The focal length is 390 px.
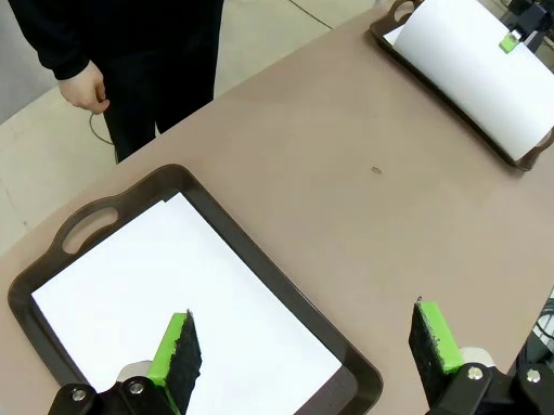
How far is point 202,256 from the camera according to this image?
472mm

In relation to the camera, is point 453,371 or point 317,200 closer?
point 453,371

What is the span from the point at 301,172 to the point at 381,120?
0.17 metres

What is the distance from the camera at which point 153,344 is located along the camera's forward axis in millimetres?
424

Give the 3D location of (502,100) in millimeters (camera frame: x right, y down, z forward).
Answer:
(360, -173, 539)

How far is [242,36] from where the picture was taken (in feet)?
5.92

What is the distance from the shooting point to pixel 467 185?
0.58 m

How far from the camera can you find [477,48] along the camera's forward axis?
0.53 m

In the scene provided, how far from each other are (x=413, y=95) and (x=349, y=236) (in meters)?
0.30

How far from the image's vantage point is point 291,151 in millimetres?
552

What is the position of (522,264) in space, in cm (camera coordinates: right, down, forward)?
(39.7, 9.3, 54.4)

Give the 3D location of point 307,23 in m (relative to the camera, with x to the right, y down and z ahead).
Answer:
(0.156, -0.981, 1.918)

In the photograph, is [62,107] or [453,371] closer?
[453,371]

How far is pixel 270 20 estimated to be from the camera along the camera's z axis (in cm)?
188.3

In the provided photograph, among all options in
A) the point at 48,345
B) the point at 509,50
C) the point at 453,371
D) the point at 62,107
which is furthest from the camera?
the point at 62,107

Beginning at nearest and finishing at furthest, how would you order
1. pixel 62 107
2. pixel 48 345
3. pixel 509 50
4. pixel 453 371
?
1. pixel 453 371
2. pixel 48 345
3. pixel 509 50
4. pixel 62 107

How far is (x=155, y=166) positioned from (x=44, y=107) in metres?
1.39

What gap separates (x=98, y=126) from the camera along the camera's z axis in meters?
1.51

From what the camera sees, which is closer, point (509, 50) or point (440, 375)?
point (440, 375)

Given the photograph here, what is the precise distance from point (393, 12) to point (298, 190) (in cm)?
44.2

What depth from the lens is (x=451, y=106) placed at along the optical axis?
643 mm

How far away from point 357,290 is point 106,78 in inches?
21.41

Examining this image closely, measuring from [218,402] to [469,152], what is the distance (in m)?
0.55
